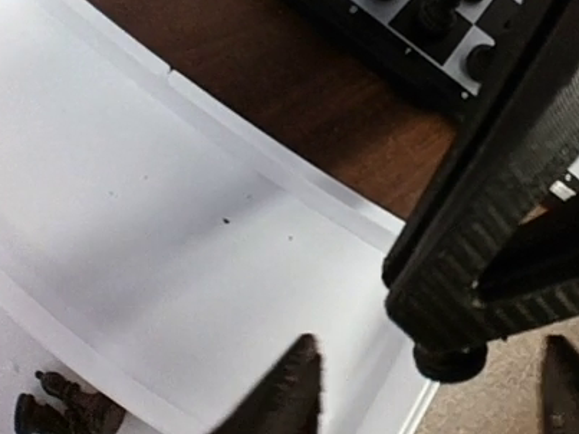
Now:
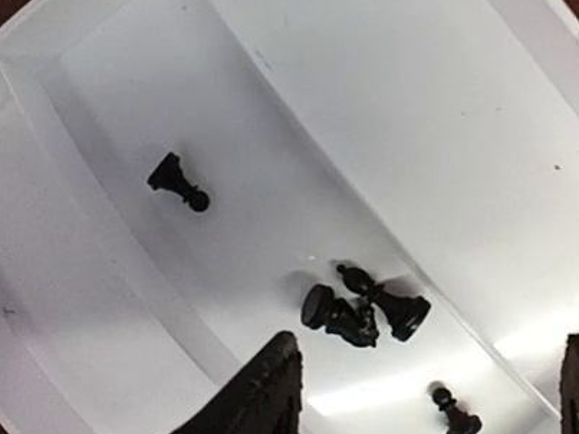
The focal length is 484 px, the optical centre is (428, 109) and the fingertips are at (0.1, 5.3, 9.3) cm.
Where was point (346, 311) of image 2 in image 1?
[53, 416]
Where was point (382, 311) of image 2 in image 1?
[77, 410]
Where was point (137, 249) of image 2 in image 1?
out of view
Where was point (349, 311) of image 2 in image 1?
[56, 415]
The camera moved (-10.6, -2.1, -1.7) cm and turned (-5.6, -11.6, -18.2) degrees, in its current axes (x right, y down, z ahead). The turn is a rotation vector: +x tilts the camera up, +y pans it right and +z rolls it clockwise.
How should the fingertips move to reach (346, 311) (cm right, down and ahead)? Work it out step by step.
Same point in image 1: (53, 416)
Lens distortion: too large to triangulate
Depth by eye ≈ 16.6 cm
Right of the camera ≈ -3.0 cm
Down from the camera ≈ 7.4 cm
From the fingertips = (right, down, depth) − fingertips = (-3.0, 7.4, 16.6) − (0.1, 5.3, 9.3) = (-3.1, 2.1, 7.3) cm
Is that point where the fingertips would close? no
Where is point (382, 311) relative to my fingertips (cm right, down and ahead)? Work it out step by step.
Same point in image 1: (77, 410)
Lens distortion: too large to triangulate
Depth by eye ≈ 17.0 cm
Right of the camera ≈ -1.7 cm
Down from the camera ≈ 7.5 cm
From the fingertips = (right, down, depth) − fingertips = (-1.7, 7.5, 17.0) − (0.1, 5.3, 9.3) = (-1.8, 2.2, 7.7) cm
Is that point where the fingertips would close? no
